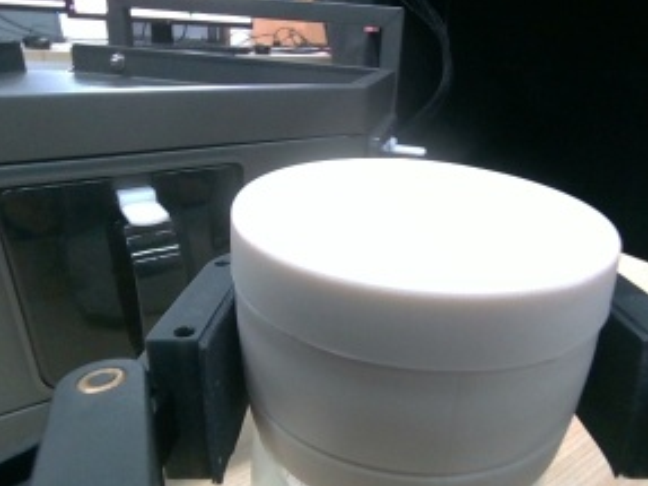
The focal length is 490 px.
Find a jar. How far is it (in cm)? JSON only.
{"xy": [425, 319], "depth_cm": 5.6}
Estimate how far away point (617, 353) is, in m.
0.076
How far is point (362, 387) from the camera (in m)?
0.061
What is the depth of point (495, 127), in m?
1.398
